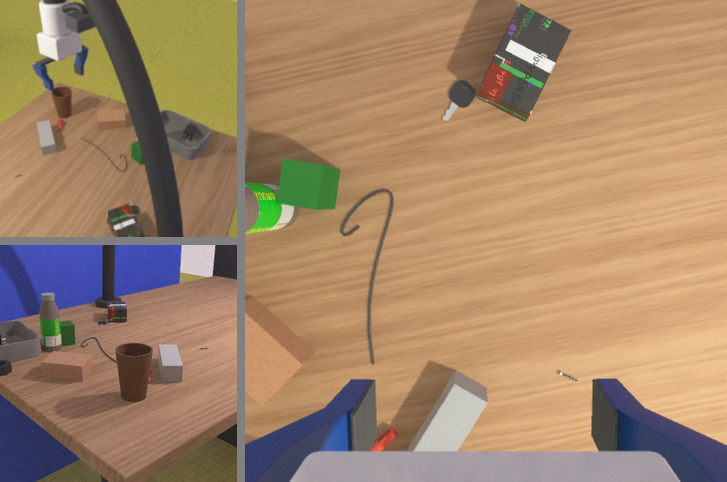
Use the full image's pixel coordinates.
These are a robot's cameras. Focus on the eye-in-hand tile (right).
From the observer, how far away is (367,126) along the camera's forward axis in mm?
419

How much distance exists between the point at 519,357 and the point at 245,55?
43.0cm

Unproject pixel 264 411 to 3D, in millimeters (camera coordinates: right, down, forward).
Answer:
(-248, 191, 445)

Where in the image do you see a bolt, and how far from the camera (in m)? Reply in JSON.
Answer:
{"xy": [384, 440], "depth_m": 0.438}

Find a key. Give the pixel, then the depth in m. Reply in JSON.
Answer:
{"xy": [459, 98], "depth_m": 0.416}

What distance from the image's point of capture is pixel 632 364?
17.78 inches

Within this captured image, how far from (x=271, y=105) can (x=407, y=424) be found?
1.226 feet

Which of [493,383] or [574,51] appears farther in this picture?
[493,383]

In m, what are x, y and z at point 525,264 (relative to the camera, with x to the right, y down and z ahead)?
(0.043, 0.026, 0.438)

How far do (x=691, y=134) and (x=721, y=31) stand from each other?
0.107m

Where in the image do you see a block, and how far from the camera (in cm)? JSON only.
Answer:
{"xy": [308, 184], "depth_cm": 37.3}

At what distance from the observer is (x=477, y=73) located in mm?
417

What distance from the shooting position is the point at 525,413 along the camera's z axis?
454 mm

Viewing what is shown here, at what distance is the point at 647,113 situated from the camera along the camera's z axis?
0.426 meters

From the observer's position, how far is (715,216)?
0.438 meters

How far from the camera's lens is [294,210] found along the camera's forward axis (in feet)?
1.356

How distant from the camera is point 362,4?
1.337 ft

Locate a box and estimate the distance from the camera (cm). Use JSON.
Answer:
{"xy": [523, 62], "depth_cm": 37.7}

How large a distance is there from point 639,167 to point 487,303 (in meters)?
0.219
